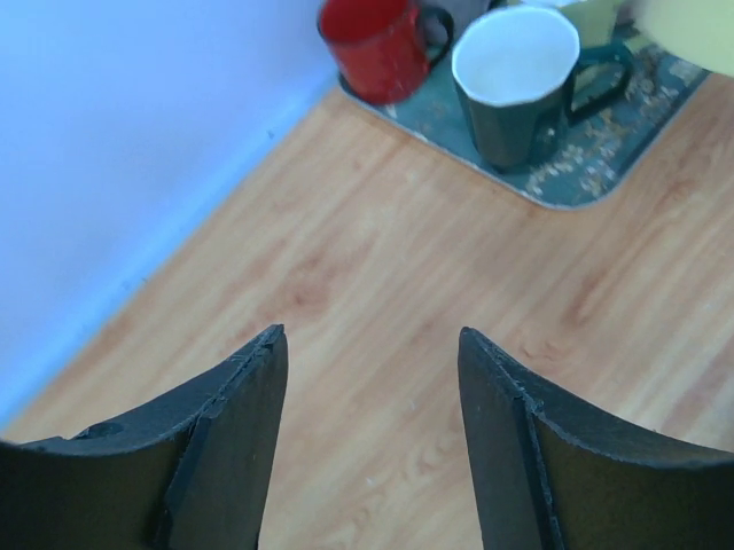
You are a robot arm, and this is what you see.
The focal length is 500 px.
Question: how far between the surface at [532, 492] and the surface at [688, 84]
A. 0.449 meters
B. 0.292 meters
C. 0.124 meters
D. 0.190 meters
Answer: A

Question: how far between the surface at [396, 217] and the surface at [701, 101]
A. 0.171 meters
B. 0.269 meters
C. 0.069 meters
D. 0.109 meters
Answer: B

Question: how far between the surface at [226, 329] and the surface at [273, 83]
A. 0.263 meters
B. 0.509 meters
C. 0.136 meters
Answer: A

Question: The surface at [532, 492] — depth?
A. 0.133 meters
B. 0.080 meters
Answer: B

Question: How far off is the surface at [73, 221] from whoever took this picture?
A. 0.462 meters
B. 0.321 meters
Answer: A

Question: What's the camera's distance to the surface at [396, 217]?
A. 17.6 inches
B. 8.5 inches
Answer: A

